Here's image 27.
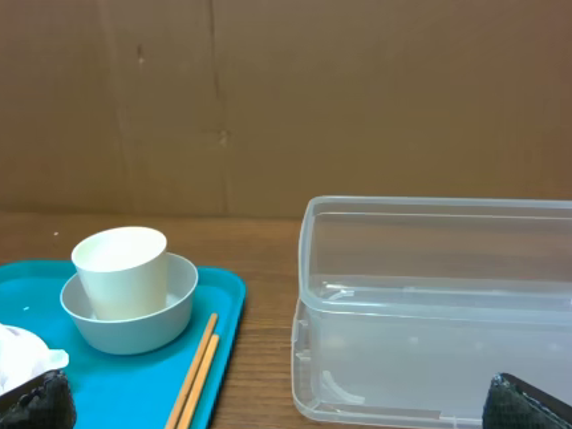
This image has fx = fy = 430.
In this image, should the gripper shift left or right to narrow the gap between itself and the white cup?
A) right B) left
B) left
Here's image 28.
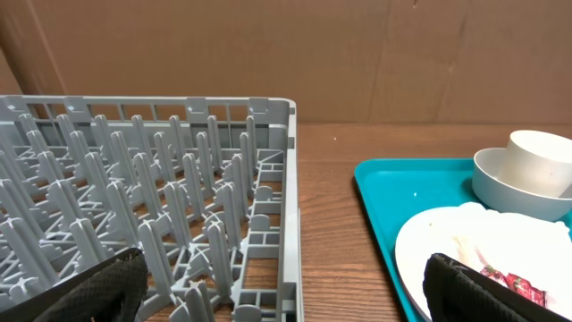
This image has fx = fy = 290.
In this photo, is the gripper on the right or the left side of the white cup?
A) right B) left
B) left
